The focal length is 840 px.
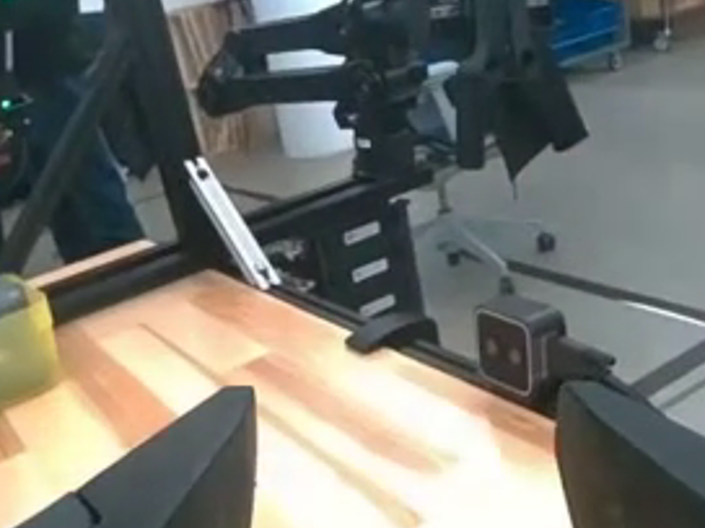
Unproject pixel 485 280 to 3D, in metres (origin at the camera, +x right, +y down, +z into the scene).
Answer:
(0.333, 0.042, 2.111)

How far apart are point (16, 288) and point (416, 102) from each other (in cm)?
39.3

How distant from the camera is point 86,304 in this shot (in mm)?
760

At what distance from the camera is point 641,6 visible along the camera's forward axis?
3628 millimetres

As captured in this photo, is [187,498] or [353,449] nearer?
[187,498]

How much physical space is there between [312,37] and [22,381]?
0.440 metres

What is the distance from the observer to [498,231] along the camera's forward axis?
7.945ft

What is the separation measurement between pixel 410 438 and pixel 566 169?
98.66 inches

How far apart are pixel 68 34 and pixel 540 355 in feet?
5.062

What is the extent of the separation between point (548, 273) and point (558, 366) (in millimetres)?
1690

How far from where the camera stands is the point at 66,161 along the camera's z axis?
26.98 inches

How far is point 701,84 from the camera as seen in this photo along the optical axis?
353.5 centimetres

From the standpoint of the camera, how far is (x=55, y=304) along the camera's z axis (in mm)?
741

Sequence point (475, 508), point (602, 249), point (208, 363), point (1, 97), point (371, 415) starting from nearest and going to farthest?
1. point (475, 508)
2. point (371, 415)
3. point (208, 363)
4. point (1, 97)
5. point (602, 249)

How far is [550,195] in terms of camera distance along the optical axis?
2.639 metres

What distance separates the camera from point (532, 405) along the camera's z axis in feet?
1.513

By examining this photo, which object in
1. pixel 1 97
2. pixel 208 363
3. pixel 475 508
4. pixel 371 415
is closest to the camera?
pixel 475 508

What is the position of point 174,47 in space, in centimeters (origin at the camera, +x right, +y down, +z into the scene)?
(-15.3, -18.6, 71.8)

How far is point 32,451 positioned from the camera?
1.758 ft

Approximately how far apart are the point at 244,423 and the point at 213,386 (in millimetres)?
489

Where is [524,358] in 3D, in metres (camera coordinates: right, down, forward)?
(0.091, 0.050, 0.445)

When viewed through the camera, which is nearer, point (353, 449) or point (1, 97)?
point (353, 449)

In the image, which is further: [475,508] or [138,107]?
[138,107]
